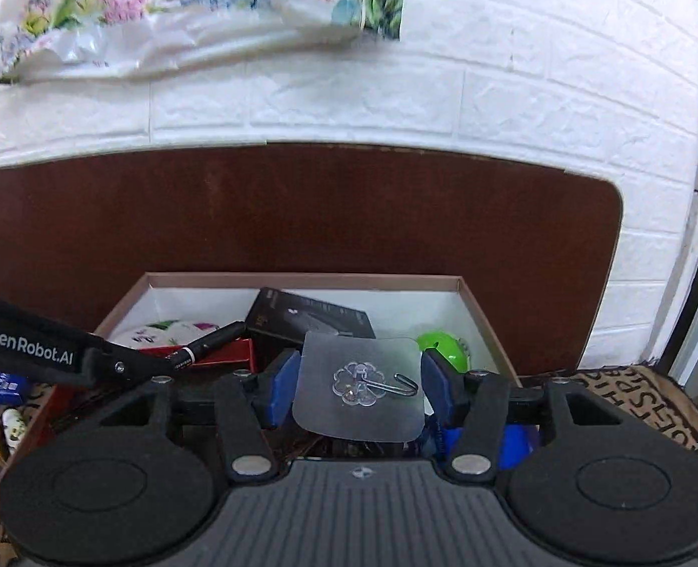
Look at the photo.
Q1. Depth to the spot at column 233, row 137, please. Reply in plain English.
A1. Measured from the camera, the spot at column 233, row 137 is 12.5 inches away.

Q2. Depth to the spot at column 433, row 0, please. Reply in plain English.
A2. Measured from the camera, the spot at column 433, row 0 is 10.6 inches away.

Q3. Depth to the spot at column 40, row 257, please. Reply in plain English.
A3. Measured from the camera, the spot at column 40, row 257 is 13.0 inches away.

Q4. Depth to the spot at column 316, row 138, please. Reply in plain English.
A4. Measured from the camera, the spot at column 316, row 138 is 12.7 inches away.

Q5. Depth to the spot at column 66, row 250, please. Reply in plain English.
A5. Measured from the camera, the spot at column 66, row 250 is 12.9 inches away.

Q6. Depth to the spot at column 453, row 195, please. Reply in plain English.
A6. Measured from the camera, the spot at column 453, row 195 is 12.3 inches away.

